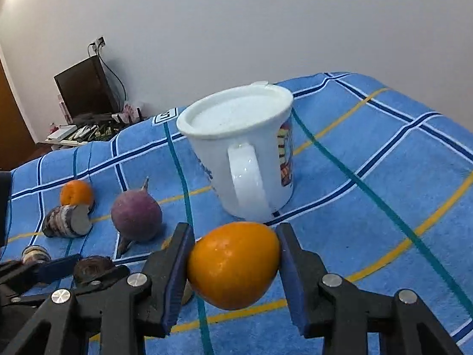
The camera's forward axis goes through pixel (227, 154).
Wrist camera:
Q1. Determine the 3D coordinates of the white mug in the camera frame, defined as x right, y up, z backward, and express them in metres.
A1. [0.009, 0.003, -0.178]

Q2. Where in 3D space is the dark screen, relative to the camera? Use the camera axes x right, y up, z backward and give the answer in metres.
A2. [-1.069, 0.537, -1.686]

